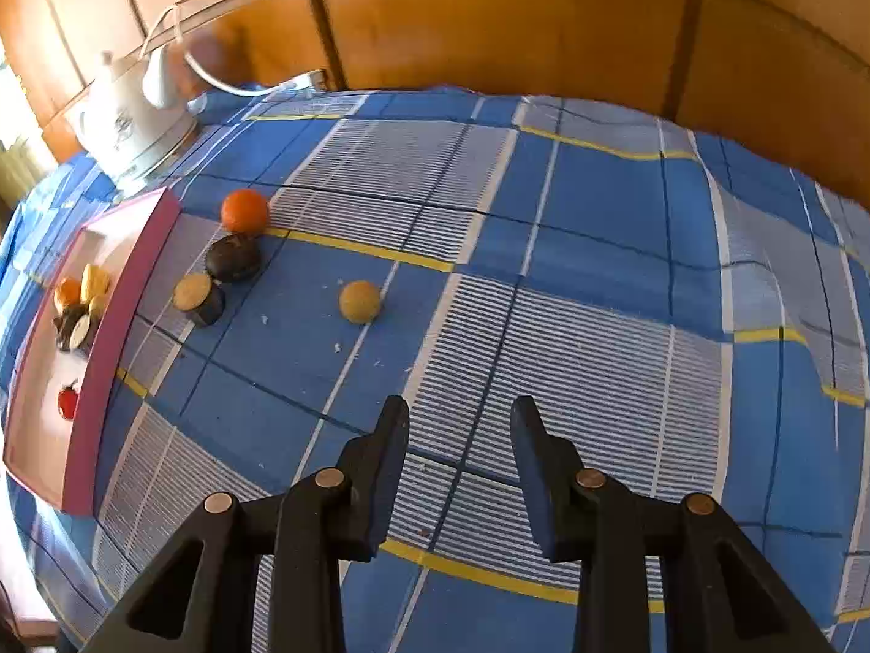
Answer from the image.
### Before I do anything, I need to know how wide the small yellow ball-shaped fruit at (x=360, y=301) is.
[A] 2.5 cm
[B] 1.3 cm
[A]

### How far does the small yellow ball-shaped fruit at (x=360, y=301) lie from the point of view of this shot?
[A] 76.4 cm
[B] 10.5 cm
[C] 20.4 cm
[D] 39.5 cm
[C]

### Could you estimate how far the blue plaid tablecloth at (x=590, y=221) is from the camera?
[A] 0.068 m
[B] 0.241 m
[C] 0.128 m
[B]

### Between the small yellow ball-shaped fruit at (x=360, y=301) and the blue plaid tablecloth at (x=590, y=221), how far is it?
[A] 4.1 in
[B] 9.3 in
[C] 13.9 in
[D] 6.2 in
[D]

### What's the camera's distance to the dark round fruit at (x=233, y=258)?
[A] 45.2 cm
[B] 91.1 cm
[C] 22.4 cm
[C]

